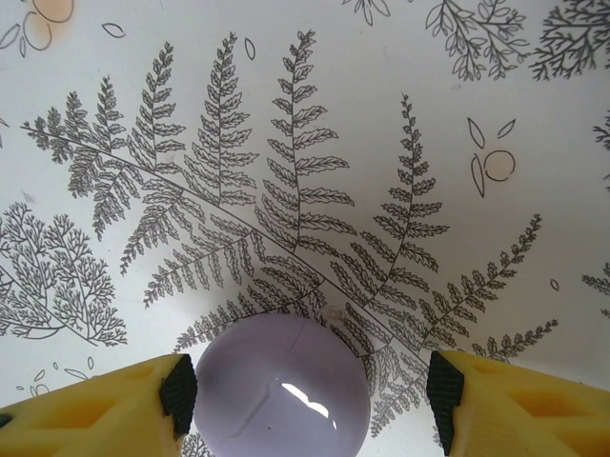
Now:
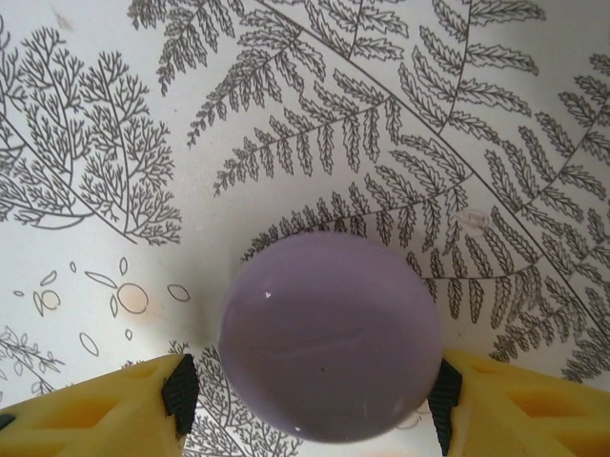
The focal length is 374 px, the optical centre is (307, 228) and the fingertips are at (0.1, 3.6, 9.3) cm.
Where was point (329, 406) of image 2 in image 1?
out of view
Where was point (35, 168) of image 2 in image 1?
[21, 297]
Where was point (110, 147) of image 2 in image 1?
[69, 278]
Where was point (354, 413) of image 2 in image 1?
out of view
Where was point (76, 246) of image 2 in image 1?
[56, 350]
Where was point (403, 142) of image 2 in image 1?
[269, 261]
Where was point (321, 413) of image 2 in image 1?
out of view
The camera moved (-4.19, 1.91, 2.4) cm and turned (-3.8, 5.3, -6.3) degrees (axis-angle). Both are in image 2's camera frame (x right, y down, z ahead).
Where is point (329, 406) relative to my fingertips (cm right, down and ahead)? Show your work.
In image 1: out of view, so can't triangulate
Depth by eye ≈ 7.6 cm
Right of the camera = (x - centre x) · depth / focal length = (329 - 307) · 7.6 / 374 = 0.4 cm
Down from the camera = (y - centre y) · depth / focal length = (406 - 228) · 7.6 / 374 = 3.6 cm
Offset = (right, down, depth) - fingertips = (0.4, 3.6, 7.6) - (0.1, 3.6, 9.3) = (0.3, 0.0, -1.7) cm
Would the fingertips close on that exact spot? yes
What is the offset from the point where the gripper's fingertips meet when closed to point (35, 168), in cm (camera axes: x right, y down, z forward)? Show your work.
In image 1: (21, 297)
Lens distortion: small
Corrected for the turn = (21, 297) rotated by (3.8, -5.3, 6.3) degrees = (-41, 240)
Disparity in x = -41 - 35 = -76 px
Pixels from centre = -41 - 307 = -348 px
Depth = (focal length · move right - pixels from centre · move ahead) / disparity = (374 · (-4.19) - (-348) · 2.4) / (-76) = (-1567.06 - (-835.2)) / (-76) = -731.86 / (-76) = 9.6 cm
Right of the camera ≈ -7.1 cm
Down from the camera ≈ -1.6 cm
Offset = (right, down, depth) - fingertips = (-7.1, -1.6, 9.6) - (0.1, 3.6, 9.3) = (-7.2, -5.2, 0.3) cm
Would the fingertips close on that exact spot? no
